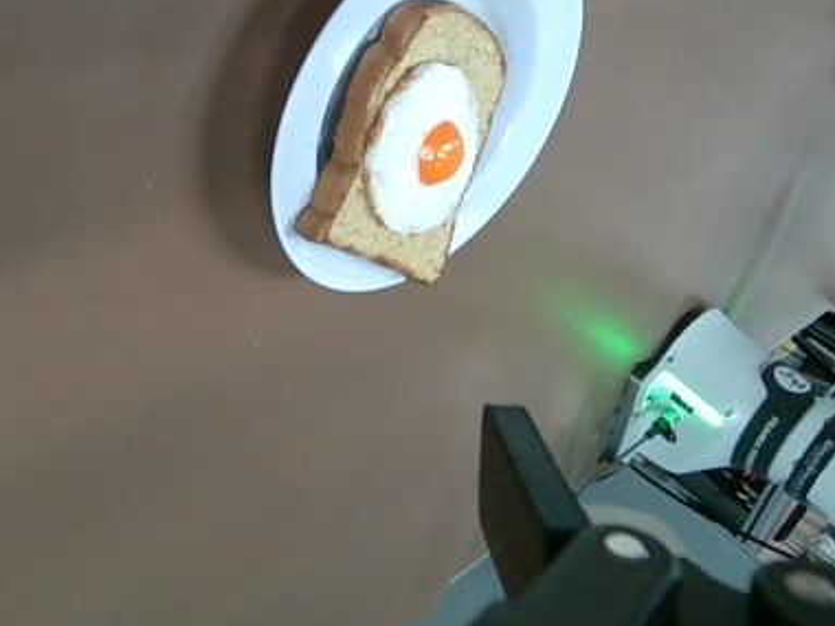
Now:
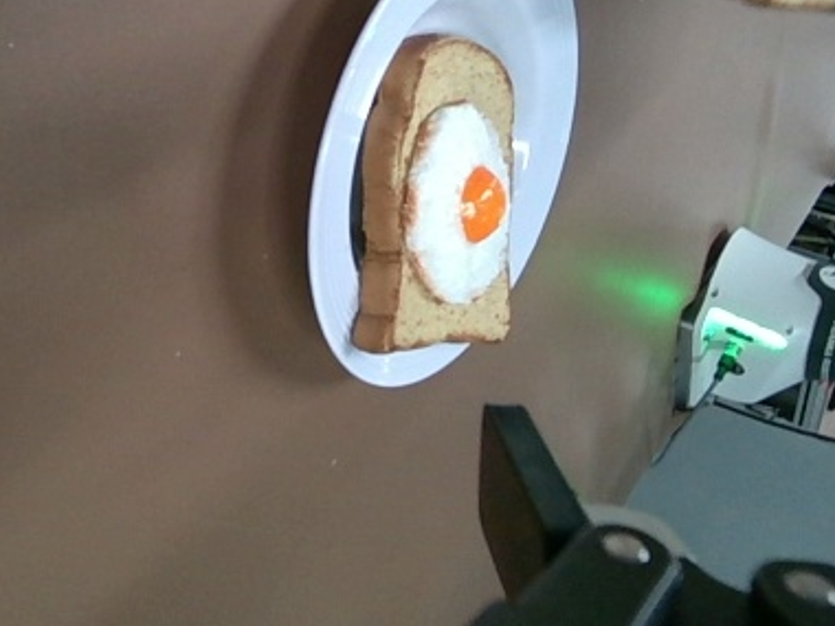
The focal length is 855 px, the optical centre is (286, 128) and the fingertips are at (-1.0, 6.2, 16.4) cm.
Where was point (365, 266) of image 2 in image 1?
[325, 170]
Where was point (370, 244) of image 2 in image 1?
[335, 153]
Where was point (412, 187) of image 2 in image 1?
[383, 115]
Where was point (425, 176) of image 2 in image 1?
[396, 110]
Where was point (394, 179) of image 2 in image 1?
[370, 104]
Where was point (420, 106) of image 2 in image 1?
[413, 53]
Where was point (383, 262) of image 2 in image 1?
[340, 170]
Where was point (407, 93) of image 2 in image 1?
[404, 38]
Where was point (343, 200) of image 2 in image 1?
[320, 105]
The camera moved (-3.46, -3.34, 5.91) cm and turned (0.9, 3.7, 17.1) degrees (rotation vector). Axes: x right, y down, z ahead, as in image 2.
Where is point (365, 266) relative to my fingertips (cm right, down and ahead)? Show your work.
Same point in image 1: (325, 170)
Lens distortion: small
Corrected for the turn = (325, 170) rotated by (-0.9, -3.7, -17.1) degrees = (283, 178)
Shift in y = 178 - 266 = -88 px
Pixels from centre = 178 - 128 = 50 px
Depth = (focal length · move down - pixels from centre · move ahead) / shift = (855 · (-3.34) - 50 · 5.91) / (-88) = (-2855.7 - 295.5) / (-88) = -3151.2 / (-88) = 35.8 cm
Right of the camera = (x - centre x) · depth / focal length = (365 - 286) · 35.8 / 855 = 3.3 cm
Down from the camera = (y - centre y) · depth / focal length = (266 - 128) · 35.8 / 855 = 5.8 cm
From the fingertips = (right, down, depth) - fingertips = (3.3, 5.8, 35.8) - (-1.0, 6.2, 16.4) = (4.3, -0.4, 19.4) cm
Between the fingers? no
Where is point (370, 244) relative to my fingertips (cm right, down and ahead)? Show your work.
Same point in image 1: (335, 153)
Lens distortion: small
Corrected for the turn = (335, 153) rotated by (-0.9, -3.7, -17.1) degrees = (288, 159)
Shift in y = 159 - 244 = -85 px
Pixels from centre = 159 - 128 = 31 px
Depth = (focal length · move down - pixels from centre · move ahead) / shift = (855 · (-3.34) - 31 · 5.91) / (-85) = (-2855.7 - 183.21) / (-85) = -3038.91 / (-85) = 35.8 cm
Right of the camera = (x - centre x) · depth / focal length = (370 - 286) · 35.8 / 855 = 3.5 cm
Down from the camera = (y - centre y) · depth / focal length = (244 - 128) · 35.8 / 855 = 4.9 cm
From the fingertips = (right, down, depth) - fingertips = (3.5, 4.9, 35.8) - (-1.0, 6.2, 16.4) = (4.5, -1.3, 19.4) cm
Between the fingers? no
